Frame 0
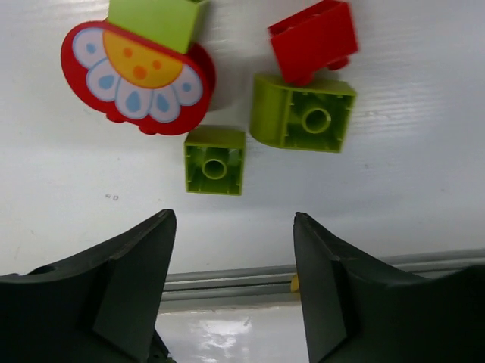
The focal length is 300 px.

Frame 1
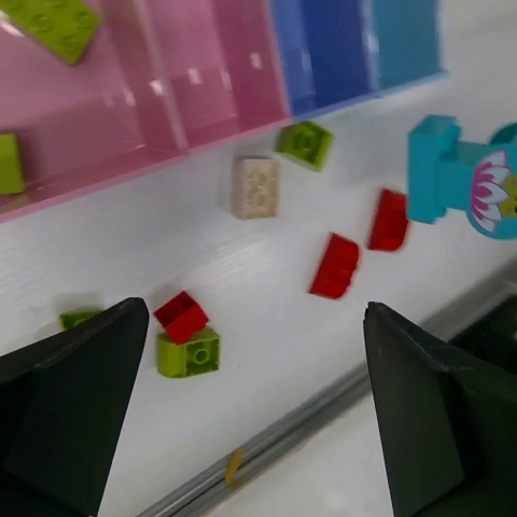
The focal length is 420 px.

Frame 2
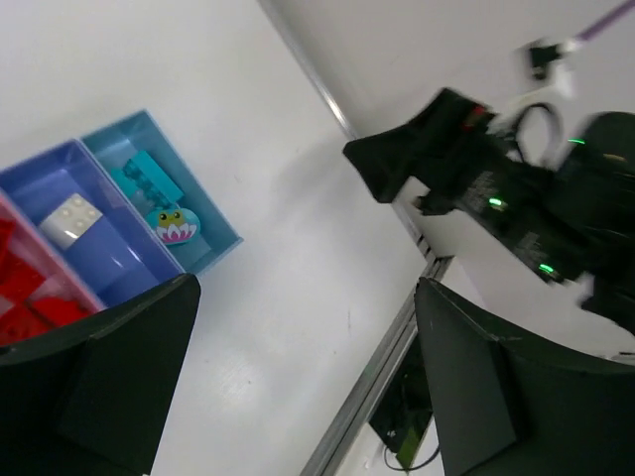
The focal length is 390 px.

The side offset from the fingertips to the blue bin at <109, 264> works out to 211 mm to the left.
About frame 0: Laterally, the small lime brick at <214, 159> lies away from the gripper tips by 9 mm to the left.
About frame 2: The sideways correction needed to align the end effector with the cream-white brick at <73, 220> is 229 mm to the left.
